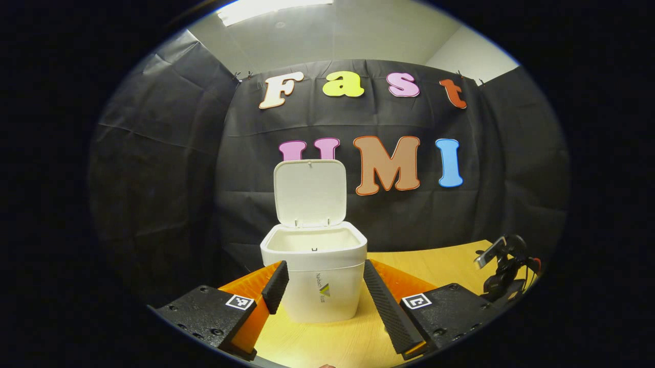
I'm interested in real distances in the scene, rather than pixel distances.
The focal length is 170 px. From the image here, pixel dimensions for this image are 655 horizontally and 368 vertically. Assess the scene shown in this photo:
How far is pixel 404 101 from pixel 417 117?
0.390 ft

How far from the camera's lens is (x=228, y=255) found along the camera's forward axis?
790 millimetres

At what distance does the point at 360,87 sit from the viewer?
693 mm

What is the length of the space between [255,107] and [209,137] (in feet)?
1.08

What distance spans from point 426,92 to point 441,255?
0.93 m

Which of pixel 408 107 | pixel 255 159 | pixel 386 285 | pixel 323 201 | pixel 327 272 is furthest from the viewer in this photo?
pixel 255 159

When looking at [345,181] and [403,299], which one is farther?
[345,181]

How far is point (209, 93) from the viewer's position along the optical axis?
55.7 centimetres

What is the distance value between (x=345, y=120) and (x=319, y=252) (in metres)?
0.67

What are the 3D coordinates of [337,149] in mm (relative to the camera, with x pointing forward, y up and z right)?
(711, 186, 45)

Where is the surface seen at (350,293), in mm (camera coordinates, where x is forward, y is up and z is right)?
(250, -242, 44)

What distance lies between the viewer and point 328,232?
0.42 m

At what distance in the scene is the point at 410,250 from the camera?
2.379 ft

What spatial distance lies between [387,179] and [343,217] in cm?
37.8

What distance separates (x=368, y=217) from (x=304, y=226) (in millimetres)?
417

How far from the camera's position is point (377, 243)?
746mm

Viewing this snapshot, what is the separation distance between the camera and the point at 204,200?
66.4 centimetres

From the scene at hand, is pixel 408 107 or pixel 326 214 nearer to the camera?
pixel 326 214

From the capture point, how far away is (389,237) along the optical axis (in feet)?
2.41

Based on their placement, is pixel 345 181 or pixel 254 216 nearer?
pixel 345 181

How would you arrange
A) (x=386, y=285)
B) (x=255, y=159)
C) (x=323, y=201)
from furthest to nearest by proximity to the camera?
(x=255, y=159) → (x=323, y=201) → (x=386, y=285)

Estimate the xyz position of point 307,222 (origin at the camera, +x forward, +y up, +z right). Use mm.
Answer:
(417, -111, -53)

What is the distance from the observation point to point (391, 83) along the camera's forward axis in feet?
2.14
